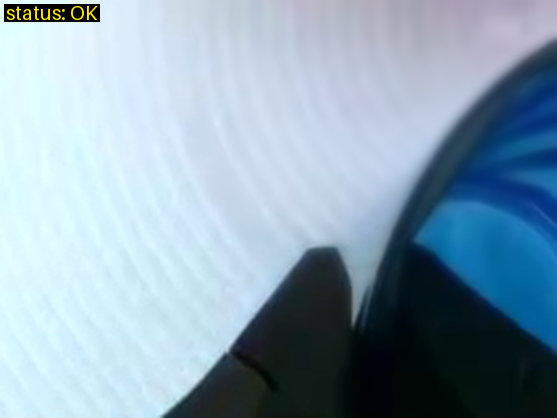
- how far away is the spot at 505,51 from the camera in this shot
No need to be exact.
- Its depth is about 22 centimetres.
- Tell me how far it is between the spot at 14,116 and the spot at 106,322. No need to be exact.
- My estimate is 6 centimetres.
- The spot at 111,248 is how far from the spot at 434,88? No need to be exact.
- About 9 centimetres apart.
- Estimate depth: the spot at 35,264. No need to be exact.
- That's 21 centimetres.
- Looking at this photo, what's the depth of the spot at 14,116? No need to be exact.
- It's roughly 21 centimetres from the lens.
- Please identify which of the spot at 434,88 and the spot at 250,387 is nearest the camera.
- That would be the spot at 250,387.
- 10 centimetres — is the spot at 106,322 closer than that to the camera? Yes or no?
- no
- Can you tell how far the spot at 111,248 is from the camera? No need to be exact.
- 21 centimetres, roughly.
